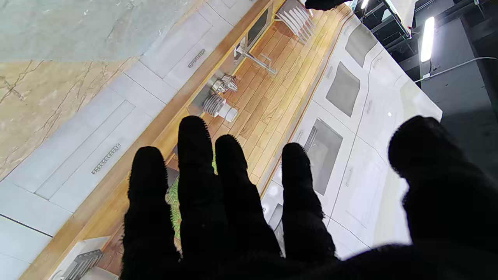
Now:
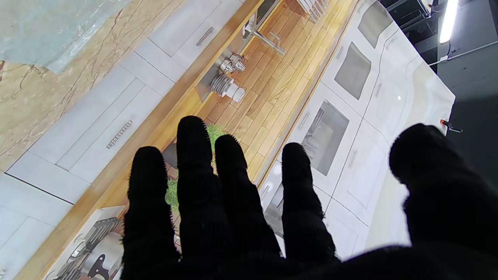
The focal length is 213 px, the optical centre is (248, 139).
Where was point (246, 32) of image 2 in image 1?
[237, 53]
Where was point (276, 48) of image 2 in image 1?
[267, 68]
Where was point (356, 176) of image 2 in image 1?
[354, 194]
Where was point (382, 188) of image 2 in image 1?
[380, 205]
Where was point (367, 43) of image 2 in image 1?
[355, 62]
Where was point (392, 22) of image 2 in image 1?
[377, 43]
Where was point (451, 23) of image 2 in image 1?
[430, 43]
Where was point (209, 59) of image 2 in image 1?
[201, 80]
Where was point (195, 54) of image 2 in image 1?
[187, 75]
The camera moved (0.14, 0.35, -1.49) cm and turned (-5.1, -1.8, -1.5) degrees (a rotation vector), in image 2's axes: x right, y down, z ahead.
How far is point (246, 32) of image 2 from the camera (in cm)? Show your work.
In image 1: (237, 53)
Lens distortion: small
Without the rotation = (237, 53) rotated by (5.1, 1.8, 1.5) degrees = (246, 30)
Disparity in y = 30 - 32 = -2 px, too small to triangulate
Depth: about 65.1 cm
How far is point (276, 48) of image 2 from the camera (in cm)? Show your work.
In image 1: (267, 68)
Lens distortion: small
Without the rotation = (267, 68) rotated by (5.1, 1.8, 1.5) degrees = (277, 47)
Disparity in x = 277 - 276 = 1 px, too small to triangulate
Depth: about 66.9 cm
